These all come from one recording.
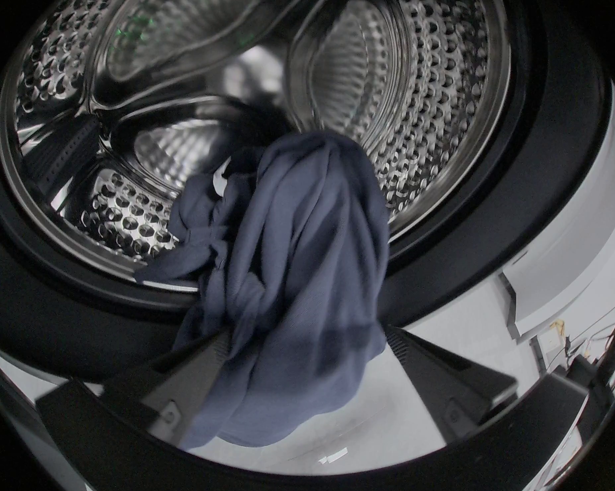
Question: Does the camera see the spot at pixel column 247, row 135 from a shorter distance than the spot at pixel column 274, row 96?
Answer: no

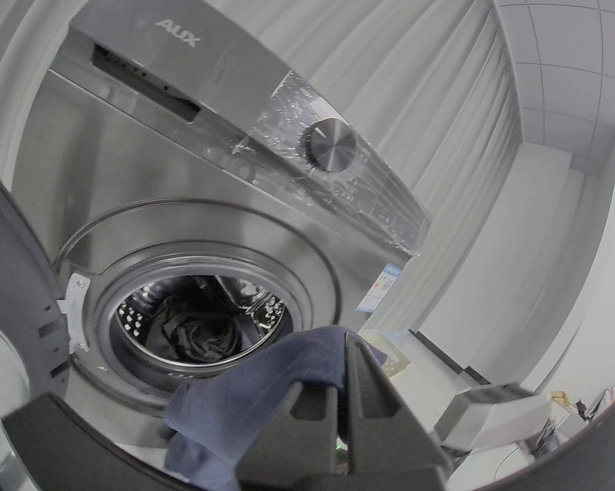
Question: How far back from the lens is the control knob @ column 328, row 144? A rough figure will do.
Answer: 0.21 m

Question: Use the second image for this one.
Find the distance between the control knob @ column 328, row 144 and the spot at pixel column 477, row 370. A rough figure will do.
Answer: 2.75 m

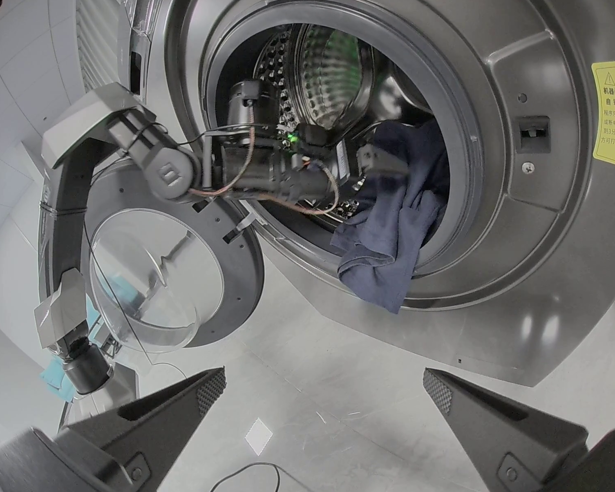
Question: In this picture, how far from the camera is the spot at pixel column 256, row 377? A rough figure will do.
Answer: 0.65 m

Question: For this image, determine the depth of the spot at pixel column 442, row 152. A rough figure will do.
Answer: 0.21 m

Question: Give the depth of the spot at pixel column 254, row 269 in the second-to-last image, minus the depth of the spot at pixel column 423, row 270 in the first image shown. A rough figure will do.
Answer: 0.13 m

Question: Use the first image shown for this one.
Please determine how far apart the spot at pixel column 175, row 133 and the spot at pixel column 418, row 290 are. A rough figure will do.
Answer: 0.35 m

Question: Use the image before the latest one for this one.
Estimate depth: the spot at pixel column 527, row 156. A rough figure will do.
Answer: 1.52 m

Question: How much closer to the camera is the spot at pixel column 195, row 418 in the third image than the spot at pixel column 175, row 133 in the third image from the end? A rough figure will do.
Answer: 0.11 m

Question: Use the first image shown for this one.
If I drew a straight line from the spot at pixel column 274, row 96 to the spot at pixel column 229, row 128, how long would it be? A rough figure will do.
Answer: 0.08 m

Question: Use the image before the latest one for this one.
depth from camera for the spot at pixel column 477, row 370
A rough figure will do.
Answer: 1.68 m

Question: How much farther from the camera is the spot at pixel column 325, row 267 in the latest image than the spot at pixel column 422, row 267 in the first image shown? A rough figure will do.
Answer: 0.23 m

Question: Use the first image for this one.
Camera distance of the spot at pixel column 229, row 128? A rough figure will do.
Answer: 0.21 m

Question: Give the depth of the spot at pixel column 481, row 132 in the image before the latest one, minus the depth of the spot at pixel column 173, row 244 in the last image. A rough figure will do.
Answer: 0.79 m

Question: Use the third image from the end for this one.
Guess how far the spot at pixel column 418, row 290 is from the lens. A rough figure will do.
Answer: 0.13 m

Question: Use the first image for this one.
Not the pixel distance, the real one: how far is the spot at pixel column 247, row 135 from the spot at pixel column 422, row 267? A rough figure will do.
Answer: 0.28 m

